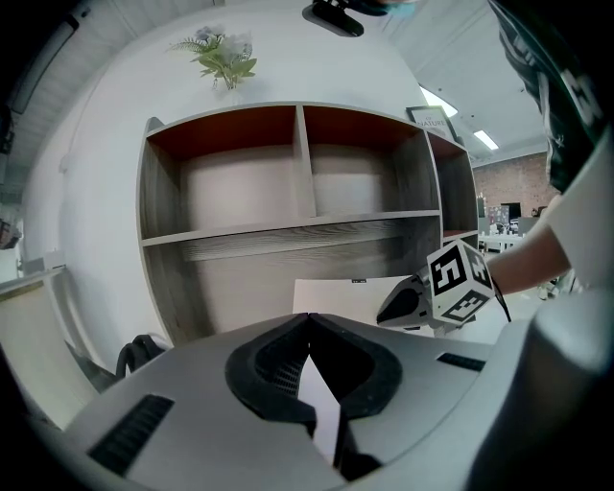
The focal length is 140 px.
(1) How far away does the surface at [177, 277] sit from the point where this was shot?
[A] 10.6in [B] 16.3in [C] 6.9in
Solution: A
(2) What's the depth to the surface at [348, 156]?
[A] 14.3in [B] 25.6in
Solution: A
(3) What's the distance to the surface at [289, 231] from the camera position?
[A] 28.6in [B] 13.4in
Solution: B
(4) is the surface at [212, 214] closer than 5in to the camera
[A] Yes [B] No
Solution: B
